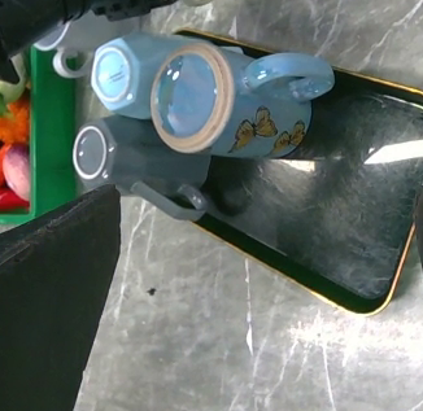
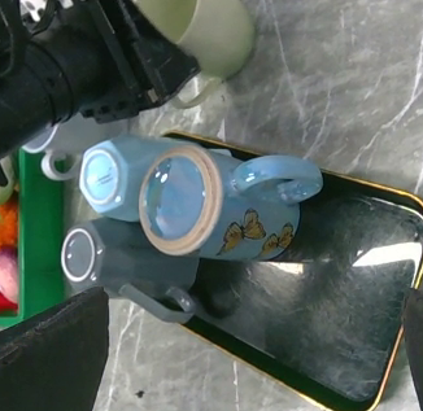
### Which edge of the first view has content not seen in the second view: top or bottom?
bottom

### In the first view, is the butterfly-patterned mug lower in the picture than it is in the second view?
no

